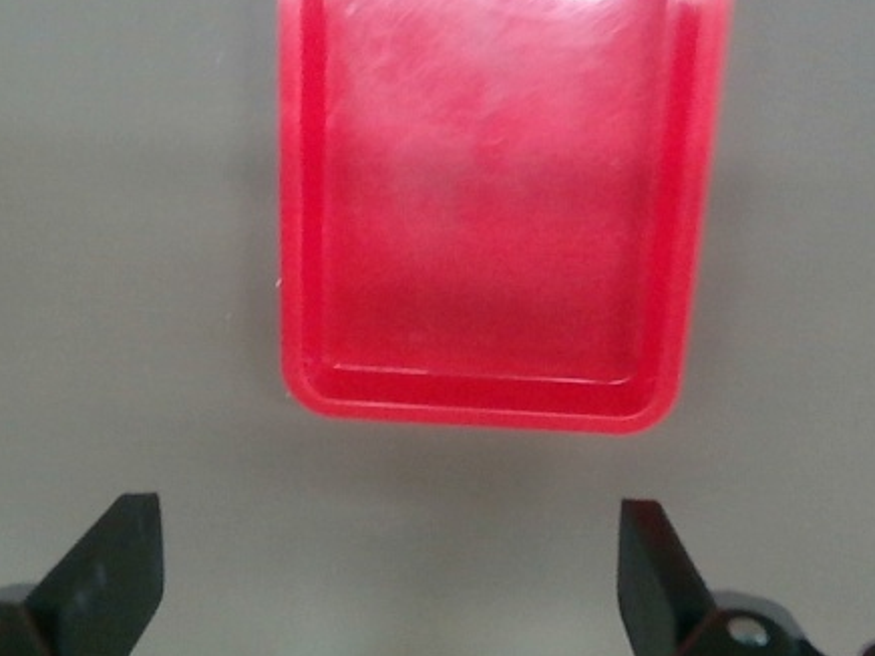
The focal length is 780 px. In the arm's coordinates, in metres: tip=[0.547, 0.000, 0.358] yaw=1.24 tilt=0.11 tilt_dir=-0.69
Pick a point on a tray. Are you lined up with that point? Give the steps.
Tray: at (495, 170)
Where the gripper would land: (449, 202)
Error right in the image ≈ 0.030 m
Error up in the image ≈ 0.022 m
Image right, in the arm's axes = (cos(yaw), sin(yaw)) = (cos(1.24), sin(1.24)) = (0.325, 0.946)
Image up, in the arm's axes = (-sin(yaw), cos(yaw)) = (-0.946, 0.325)
Move = error right · image right + error up · image up = 0.030 · (0.325, 0.946) + 0.022 · (-0.946, 0.325) = (-0.011, 0.036) m
Target = tip + move = (0.547, 0.000) + (-0.011, 0.036) = (0.536, 0.036) m
Length of the move = √((-0.011)² + 0.036²) = 0.038 m
Lined up (within 0.02 m)? 0.038 ≥ 0.02, so no
